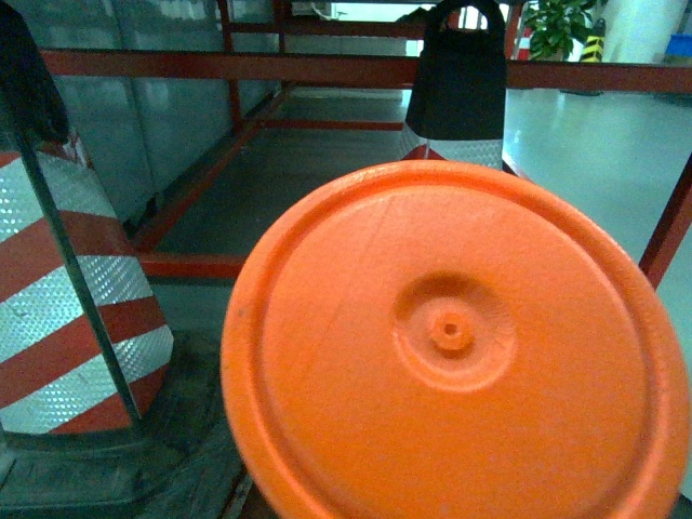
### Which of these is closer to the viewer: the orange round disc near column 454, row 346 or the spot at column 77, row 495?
The orange round disc near column 454, row 346

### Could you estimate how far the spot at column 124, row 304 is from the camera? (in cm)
About 62.5cm

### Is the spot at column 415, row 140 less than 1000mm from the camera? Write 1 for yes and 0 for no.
1

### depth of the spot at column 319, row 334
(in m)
About 0.075m

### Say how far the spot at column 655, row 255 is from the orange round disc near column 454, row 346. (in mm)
About 1045mm

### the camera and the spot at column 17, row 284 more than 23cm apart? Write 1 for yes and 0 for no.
1

